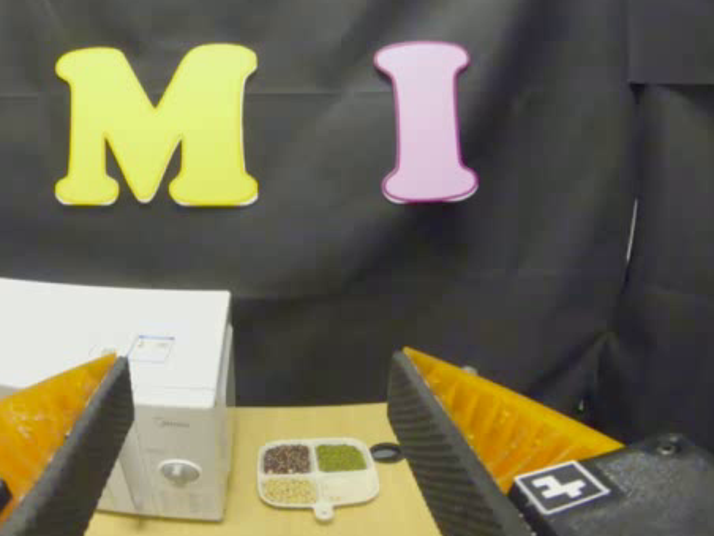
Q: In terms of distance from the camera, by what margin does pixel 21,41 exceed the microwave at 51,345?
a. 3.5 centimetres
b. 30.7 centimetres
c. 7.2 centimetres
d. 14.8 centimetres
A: d. 14.8 centimetres
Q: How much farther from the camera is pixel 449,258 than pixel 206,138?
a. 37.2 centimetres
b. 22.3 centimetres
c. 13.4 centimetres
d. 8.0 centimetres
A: c. 13.4 centimetres
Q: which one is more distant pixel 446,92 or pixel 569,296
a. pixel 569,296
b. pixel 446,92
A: a. pixel 569,296
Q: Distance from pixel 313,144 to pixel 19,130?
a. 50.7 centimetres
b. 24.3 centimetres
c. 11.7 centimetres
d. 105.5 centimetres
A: a. 50.7 centimetres
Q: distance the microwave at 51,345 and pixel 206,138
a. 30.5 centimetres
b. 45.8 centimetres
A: b. 45.8 centimetres
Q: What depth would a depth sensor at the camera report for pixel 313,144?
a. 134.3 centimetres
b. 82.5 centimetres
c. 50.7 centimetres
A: b. 82.5 centimetres
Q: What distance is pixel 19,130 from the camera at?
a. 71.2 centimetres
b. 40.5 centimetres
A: a. 71.2 centimetres
